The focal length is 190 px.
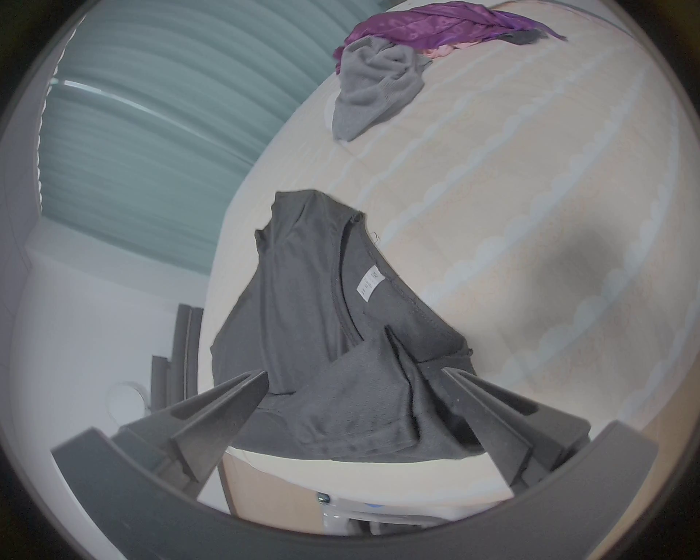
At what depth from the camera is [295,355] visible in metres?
0.231

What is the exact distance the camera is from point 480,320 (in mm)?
113

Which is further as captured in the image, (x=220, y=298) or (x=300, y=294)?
(x=220, y=298)

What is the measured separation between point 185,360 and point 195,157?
1970 mm

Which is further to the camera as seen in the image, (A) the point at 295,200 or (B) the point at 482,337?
(A) the point at 295,200

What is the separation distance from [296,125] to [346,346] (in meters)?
0.874

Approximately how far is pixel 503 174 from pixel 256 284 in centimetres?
41.7

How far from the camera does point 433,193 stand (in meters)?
0.161

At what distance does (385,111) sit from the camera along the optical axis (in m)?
0.220

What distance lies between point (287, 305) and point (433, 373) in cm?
21.3

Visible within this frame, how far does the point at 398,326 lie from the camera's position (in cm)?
15.1

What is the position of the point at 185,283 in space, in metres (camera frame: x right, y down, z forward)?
(-2.060, 0.047, 1.897)

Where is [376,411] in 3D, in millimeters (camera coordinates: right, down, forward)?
(22, 107, 135)

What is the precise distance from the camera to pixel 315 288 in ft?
0.774

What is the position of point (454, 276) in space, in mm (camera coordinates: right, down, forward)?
(80, -2, 134)

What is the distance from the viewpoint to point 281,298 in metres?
0.285

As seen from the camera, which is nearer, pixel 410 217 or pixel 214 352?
pixel 410 217

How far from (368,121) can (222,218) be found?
1.897 meters

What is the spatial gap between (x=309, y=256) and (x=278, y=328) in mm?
119

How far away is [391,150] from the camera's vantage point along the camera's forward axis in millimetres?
214

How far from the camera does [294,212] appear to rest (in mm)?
328

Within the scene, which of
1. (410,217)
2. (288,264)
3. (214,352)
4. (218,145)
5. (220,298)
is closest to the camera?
(410,217)

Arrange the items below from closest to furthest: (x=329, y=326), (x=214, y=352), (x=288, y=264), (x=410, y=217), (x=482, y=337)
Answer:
(x=482, y=337) → (x=410, y=217) → (x=329, y=326) → (x=288, y=264) → (x=214, y=352)
